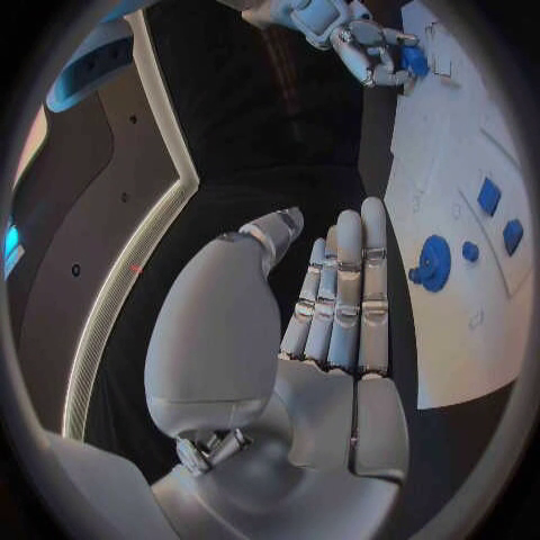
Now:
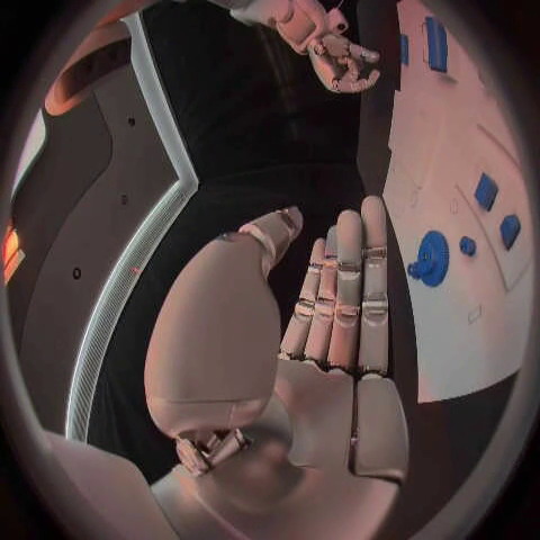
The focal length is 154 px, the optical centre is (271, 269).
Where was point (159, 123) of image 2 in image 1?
[160, 121]
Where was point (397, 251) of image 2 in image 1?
[398, 255]
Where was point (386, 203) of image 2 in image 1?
[387, 205]
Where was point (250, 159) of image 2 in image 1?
[251, 159]
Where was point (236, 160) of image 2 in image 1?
[237, 160]
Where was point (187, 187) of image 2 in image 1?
[187, 186]
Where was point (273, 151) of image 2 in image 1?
[275, 152]
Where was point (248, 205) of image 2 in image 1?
[248, 205]
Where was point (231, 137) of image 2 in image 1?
[232, 137]
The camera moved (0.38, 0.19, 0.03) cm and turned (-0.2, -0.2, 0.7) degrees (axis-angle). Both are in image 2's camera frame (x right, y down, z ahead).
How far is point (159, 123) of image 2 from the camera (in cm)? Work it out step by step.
Same point in image 1: (160, 121)
Lens distortion: too large to triangulate
Depth ~ 109.0 cm
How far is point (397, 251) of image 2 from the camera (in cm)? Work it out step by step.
Same point in image 1: (398, 255)
Lens distortion: too large to triangulate
Depth ~ 26.5 cm
